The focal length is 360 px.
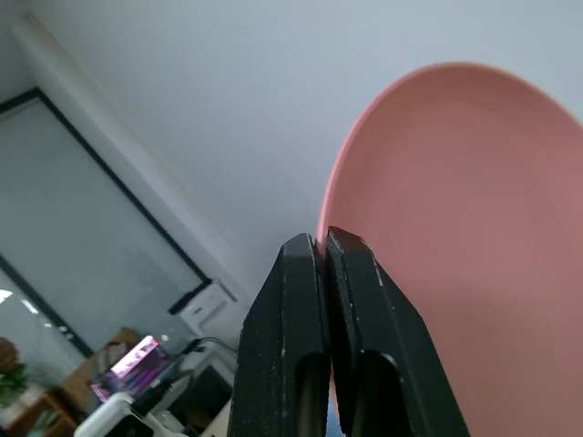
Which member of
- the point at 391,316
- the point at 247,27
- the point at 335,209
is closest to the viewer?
the point at 391,316

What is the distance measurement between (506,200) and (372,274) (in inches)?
4.74

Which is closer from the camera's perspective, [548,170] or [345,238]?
[345,238]

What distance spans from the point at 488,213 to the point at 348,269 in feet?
0.36

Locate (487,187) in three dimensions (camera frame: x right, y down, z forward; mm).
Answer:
(88, -14, 156)

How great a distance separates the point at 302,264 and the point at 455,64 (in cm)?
11.2

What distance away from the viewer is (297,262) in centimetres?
7.7

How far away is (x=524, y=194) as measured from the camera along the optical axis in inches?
6.42

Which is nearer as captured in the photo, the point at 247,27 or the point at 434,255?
the point at 434,255

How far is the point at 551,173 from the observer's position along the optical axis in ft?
0.55

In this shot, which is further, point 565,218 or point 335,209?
point 565,218

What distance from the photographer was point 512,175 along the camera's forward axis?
0.16 meters

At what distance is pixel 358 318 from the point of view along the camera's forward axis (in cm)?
6.4

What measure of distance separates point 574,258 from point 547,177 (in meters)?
0.04

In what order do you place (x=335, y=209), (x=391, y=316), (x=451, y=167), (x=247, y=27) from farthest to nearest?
(x=247, y=27) > (x=451, y=167) > (x=335, y=209) > (x=391, y=316)

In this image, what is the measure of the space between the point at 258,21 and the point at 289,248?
0.89 m

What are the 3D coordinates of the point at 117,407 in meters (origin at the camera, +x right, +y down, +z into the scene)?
(-0.136, 0.153, 0.286)

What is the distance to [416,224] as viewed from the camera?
0.435ft

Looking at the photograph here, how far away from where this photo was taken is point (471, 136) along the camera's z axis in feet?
0.50

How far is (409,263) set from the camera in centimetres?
12.8

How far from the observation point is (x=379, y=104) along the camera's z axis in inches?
4.63

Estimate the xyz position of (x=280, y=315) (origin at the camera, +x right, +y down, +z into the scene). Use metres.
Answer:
(-0.001, 0.018, 0.065)

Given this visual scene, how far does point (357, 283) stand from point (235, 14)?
94.8 centimetres
